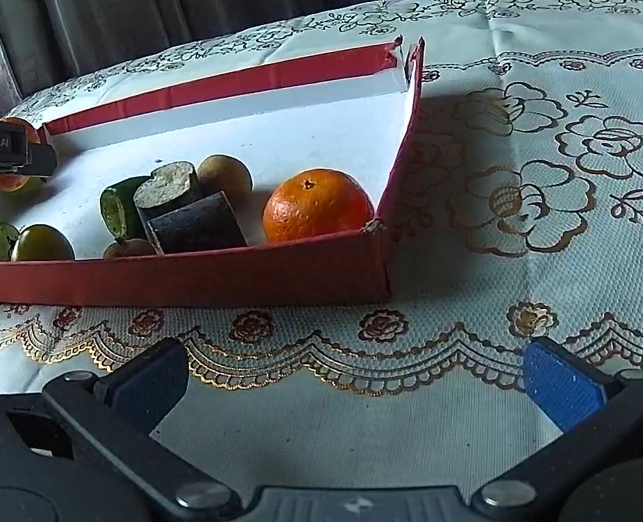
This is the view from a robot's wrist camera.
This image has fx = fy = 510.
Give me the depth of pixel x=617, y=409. 0.073 metres or so.
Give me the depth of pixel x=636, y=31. 0.330 metres or so.
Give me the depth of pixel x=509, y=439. 0.136 metres or so.
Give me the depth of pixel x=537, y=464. 0.063 metres or so.
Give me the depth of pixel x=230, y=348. 0.195 metres or so.
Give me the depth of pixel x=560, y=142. 0.238 metres or so.
